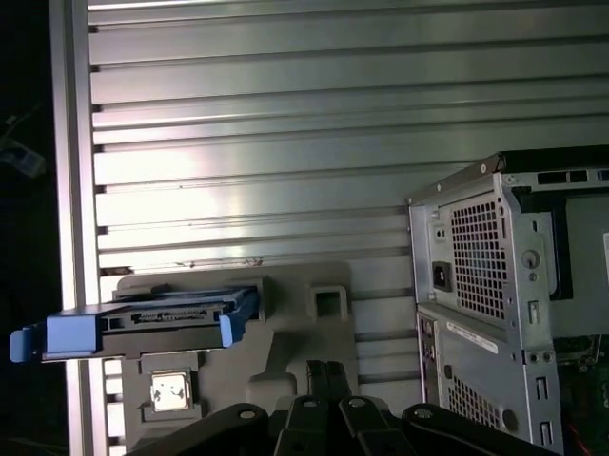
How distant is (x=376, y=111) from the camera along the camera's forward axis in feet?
1.205

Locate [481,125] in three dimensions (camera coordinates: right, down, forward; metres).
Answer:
(0.174, -0.106, 0.369)

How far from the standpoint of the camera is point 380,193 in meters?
0.364

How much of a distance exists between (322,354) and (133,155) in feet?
0.858

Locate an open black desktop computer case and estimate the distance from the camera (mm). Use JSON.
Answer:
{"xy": [495, 286], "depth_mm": 233}

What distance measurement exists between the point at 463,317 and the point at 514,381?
0.260 ft

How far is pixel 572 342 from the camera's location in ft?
1.101

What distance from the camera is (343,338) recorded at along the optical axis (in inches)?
13.88

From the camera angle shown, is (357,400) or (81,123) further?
(81,123)

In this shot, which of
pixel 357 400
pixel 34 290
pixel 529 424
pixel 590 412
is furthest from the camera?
pixel 34 290

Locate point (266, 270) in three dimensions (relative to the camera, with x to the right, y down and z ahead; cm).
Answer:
(-3.5, 3.5, 35.4)

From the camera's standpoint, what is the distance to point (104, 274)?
358 mm

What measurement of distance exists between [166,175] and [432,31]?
29.9 cm

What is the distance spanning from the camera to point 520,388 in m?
0.192

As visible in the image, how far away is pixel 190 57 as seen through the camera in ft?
1.198

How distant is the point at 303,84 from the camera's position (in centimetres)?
36.7

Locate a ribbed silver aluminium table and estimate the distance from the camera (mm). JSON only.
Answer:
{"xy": [286, 124], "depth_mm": 365}

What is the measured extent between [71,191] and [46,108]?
1060 millimetres

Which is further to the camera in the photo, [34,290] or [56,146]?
[34,290]
